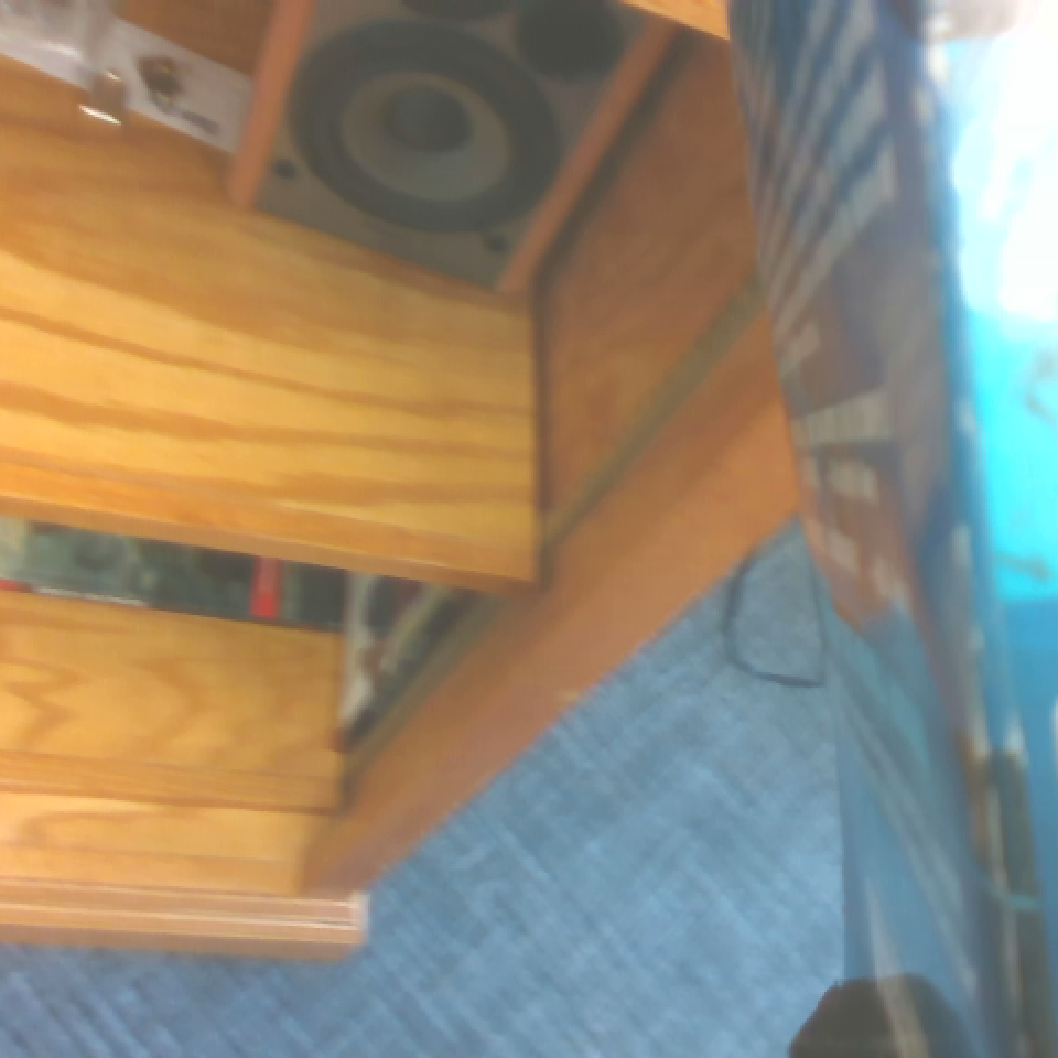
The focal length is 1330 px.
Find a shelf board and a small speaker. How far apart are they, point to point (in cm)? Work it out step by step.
Shelf board: at (179, 364), depth ≈ 58.3 cm
Small speaker: at (433, 133), depth ≈ 59.4 cm
Offset in the image plane ≈ 15.0 cm
Depth offset = 59.4 - 58.3 = 1.1 cm
Straight-line distance = sqrt(offset in the image plane^2 + depth offset^2) = sqrt(15.0^2 + 1.1^2) = 15.0 cm
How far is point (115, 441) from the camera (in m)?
0.555
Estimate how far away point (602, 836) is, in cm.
110.2
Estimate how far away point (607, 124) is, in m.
0.583
